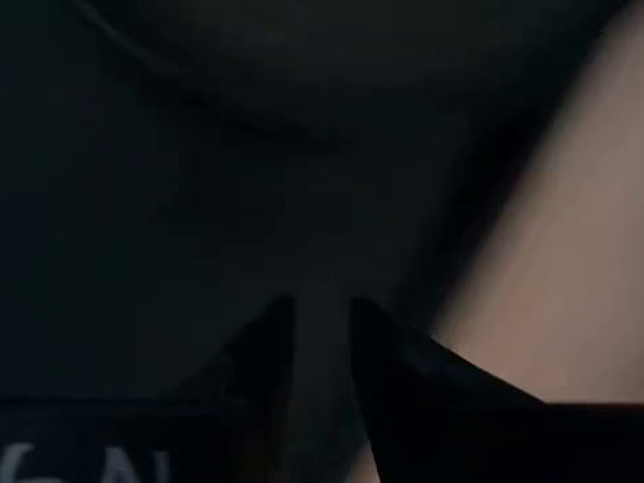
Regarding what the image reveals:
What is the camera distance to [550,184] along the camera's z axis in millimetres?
192

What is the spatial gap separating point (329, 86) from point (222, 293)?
0.086 m

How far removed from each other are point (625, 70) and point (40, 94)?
0.741ft

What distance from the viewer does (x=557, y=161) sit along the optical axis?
0.626 feet

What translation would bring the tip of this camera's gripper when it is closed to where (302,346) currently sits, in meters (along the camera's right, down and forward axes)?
(-0.010, 0.023, 0.067)

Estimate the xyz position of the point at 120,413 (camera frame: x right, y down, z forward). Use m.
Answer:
(-0.016, 0.014, 0.033)

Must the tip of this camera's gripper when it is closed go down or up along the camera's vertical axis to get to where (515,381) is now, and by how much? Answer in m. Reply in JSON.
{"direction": "down", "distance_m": 0.046}

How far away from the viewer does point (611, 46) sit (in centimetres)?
18.5

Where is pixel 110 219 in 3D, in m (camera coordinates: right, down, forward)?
(-0.075, -0.008, 0.149)

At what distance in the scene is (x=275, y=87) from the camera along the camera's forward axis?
15.2cm

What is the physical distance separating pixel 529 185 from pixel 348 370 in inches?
4.31

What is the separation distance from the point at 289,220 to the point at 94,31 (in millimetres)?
90

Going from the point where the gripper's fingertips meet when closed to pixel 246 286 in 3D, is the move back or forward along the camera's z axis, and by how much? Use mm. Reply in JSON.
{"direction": "forward", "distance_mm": 56}

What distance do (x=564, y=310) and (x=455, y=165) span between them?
0.303 ft

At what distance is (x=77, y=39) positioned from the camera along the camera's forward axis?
0.437 feet

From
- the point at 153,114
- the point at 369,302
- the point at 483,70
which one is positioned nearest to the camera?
the point at 369,302

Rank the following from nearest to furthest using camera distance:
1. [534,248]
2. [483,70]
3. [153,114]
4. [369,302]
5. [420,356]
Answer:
[420,356]
[369,302]
[153,114]
[483,70]
[534,248]

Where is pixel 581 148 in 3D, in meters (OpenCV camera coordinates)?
(0.110, -0.040, 0.192)

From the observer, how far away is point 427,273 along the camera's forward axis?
18.2cm

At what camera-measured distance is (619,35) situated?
0.607 feet

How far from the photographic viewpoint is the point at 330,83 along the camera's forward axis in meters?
0.156

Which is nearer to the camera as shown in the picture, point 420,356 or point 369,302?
point 420,356

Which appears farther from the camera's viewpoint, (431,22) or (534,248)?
(534,248)

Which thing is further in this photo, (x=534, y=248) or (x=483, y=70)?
(x=534, y=248)

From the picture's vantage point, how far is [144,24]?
13.7 cm

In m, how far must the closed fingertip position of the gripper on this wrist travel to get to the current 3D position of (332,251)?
0.064

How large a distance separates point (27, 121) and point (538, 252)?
0.207 m
